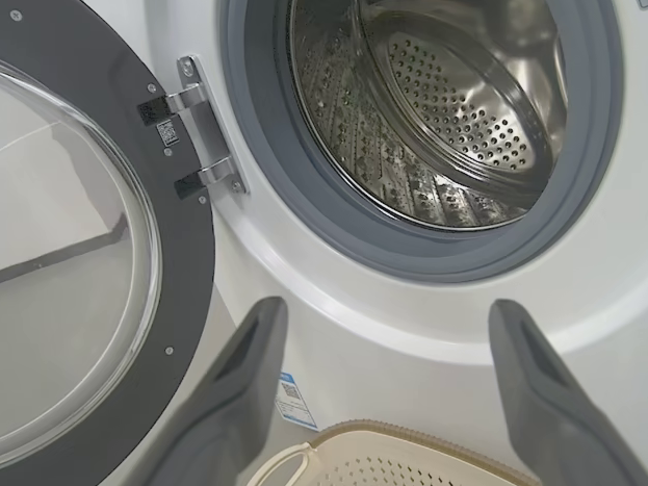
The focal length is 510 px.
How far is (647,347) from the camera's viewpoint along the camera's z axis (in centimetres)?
33.9

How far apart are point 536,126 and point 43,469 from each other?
65.7 cm

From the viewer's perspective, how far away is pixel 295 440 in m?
0.716

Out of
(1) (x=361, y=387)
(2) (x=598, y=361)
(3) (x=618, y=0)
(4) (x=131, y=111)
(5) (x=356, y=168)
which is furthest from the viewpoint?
(5) (x=356, y=168)

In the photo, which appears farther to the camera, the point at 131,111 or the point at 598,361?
the point at 131,111

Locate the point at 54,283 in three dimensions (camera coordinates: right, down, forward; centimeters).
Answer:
(-22.7, 3.5, 44.9)

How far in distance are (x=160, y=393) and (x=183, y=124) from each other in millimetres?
266

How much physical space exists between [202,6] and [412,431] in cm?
43.9

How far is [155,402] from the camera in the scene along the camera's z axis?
0.522 metres

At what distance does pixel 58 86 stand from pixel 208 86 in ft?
0.405

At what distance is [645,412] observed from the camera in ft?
1.210

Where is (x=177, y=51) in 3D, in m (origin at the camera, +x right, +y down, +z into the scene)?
(-0.135, -0.176, 0.477)

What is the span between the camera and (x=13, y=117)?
403mm

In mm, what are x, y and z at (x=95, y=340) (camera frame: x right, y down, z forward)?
(-206, 89, 479)

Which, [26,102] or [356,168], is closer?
[26,102]

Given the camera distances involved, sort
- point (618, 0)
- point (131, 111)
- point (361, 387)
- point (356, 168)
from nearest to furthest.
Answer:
1. point (618, 0)
2. point (131, 111)
3. point (361, 387)
4. point (356, 168)

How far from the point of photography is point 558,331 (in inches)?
15.59

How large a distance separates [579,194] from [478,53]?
1.250ft

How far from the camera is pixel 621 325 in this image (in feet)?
1.127

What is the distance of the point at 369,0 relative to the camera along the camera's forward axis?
0.667 m

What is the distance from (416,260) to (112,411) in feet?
1.046

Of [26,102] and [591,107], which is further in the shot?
[26,102]

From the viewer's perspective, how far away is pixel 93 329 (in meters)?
0.476
